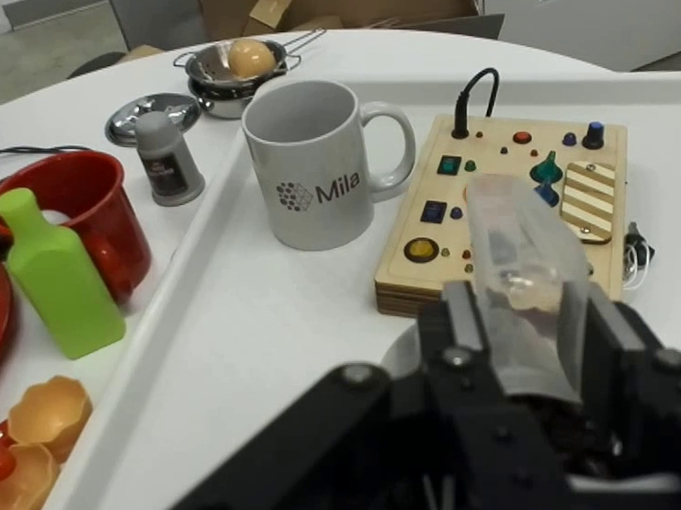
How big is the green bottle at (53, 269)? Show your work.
Real size ~ 12.0 cm
Edges: (4, 193), (104, 346)
Size in the image = sqrt((104 - 4)**2 + (346 - 193)**2) = 183 px
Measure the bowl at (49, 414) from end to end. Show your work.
Real size ~ 4.1 cm
Edges: (33, 444), (68, 378)
Size in the image = sqrt((68 - 33)**2 + (444 - 378)**2) = 75 px
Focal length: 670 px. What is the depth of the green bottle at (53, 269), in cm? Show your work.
Distance from the camera = focal length * real size / size in the image = 670 * 12.0 / 183 = 43.9 cm
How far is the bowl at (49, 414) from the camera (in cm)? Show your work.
Distance from the camera = focal length * real size / size in the image = 670 * 4.1 / 75 = 36.6 cm
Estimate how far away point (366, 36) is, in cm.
76.2
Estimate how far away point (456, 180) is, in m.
0.504
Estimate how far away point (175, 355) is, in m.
0.441
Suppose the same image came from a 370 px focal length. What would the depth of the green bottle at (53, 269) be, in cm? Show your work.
Distance from the camera = focal length * real size / size in the image = 370 * 12.0 / 183 = 24.3 cm
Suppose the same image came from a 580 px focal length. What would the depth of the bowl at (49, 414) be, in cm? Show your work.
Distance from the camera = focal length * real size / size in the image = 580 * 4.1 / 75 = 31.7 cm
